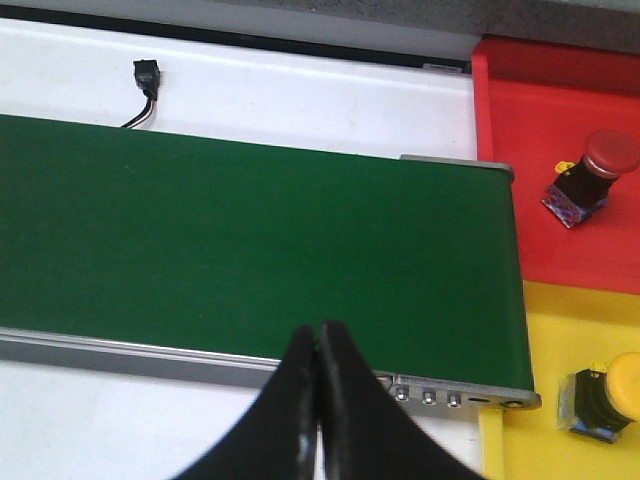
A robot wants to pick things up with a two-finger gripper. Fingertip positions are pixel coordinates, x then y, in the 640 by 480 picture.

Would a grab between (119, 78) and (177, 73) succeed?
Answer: Yes

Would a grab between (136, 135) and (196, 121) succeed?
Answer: No

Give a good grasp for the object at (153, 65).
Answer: [[121, 85], [174, 85]]

